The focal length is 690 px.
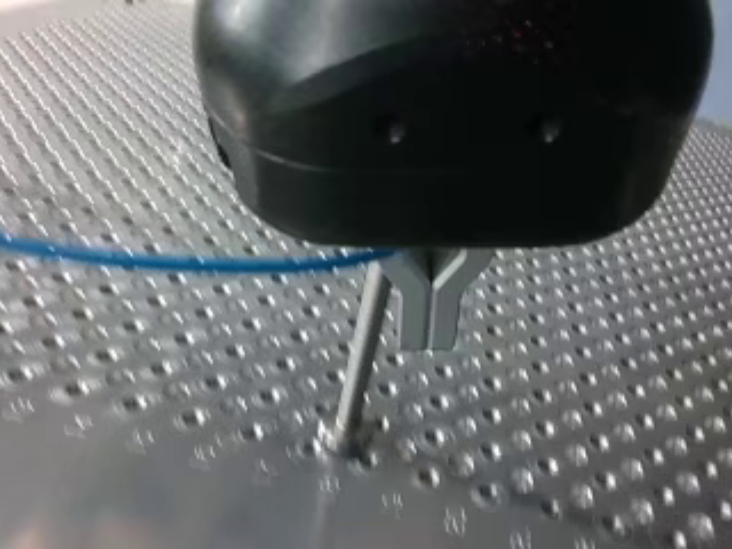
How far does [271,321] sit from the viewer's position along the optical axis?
11.24 inches

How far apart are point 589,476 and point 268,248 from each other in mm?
181

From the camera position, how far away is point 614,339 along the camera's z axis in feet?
1.06

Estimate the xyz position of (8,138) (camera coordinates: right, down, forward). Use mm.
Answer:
(-203, -77, 400)

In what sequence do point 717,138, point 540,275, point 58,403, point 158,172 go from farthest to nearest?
point 717,138, point 158,172, point 540,275, point 58,403

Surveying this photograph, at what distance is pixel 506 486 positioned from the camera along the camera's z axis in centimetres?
22.7

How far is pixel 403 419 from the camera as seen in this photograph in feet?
0.81

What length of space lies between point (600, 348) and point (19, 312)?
244 millimetres

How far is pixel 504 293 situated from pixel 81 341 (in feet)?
0.63

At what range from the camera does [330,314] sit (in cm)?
29.8

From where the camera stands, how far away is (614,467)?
244 millimetres

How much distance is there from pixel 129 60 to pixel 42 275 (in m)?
0.34

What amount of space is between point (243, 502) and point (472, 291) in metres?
0.17

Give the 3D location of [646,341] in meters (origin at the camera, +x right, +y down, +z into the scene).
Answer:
(0.132, 0.032, 0.326)

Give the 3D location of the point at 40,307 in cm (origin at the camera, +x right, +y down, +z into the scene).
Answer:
(-12.4, 1.3, 26.7)

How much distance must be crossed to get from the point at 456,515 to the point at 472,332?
0.11m

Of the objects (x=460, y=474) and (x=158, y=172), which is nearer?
(x=460, y=474)

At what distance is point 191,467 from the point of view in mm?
210

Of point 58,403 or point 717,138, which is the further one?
point 717,138

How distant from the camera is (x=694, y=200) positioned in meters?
0.53

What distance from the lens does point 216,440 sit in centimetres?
22.2

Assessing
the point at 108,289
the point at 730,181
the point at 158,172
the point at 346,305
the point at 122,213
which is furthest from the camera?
the point at 730,181

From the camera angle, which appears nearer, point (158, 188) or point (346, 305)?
point (346, 305)
